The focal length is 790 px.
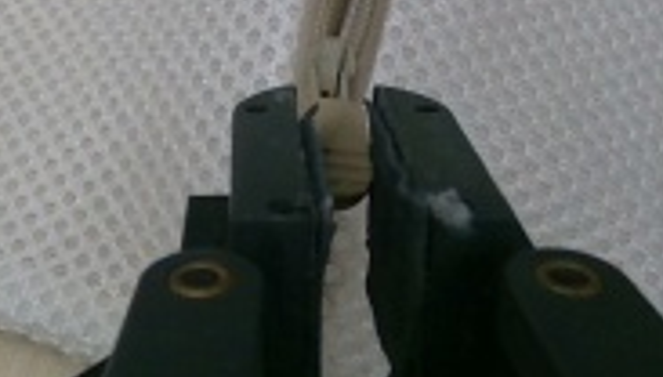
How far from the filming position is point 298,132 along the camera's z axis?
0.313ft

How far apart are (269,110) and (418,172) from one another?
25mm

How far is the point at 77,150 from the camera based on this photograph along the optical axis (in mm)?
149

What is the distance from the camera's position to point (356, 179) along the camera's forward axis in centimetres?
10.9

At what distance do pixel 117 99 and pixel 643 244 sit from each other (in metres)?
0.104

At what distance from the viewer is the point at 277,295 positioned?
0.081 meters

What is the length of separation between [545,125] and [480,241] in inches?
3.39

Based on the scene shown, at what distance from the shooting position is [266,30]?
0.154 m

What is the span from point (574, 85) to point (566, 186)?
2.2cm

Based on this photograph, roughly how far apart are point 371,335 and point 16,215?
0.069 m

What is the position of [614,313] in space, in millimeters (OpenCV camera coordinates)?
(23, 10, 69)

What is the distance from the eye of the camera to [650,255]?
15.3 centimetres

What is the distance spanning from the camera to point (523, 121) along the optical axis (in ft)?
0.514

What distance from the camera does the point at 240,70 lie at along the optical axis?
15.0 cm

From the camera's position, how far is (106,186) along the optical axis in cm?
14.5

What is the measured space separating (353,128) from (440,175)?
0.030 m

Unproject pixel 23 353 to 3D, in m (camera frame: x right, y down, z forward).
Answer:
(-0.053, 0.028, 0.136)

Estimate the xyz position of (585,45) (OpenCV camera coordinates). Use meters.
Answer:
(0.052, -0.030, 0.164)
